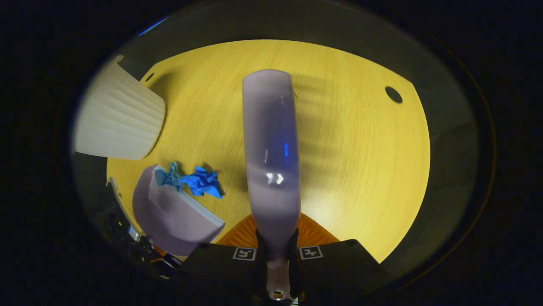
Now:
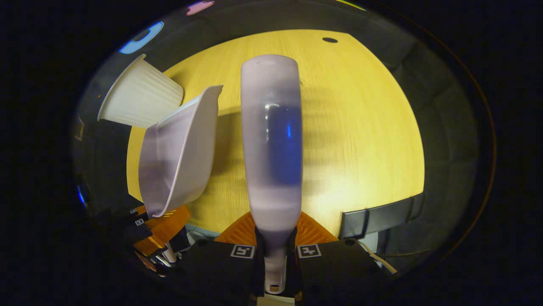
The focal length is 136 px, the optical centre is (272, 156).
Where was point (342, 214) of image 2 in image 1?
hidden
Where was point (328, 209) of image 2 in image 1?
hidden
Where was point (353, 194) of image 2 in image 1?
hidden
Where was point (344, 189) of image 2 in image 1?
hidden
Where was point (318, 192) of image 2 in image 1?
hidden
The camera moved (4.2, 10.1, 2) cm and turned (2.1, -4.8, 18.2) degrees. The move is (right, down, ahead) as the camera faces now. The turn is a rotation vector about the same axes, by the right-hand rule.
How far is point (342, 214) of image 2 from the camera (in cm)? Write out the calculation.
Same point in image 1: hidden, so can't triangulate
Depth ≈ 19.6 cm
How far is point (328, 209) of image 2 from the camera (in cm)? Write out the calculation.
Same point in image 1: hidden, so can't triangulate
Depth ≈ 20.5 cm
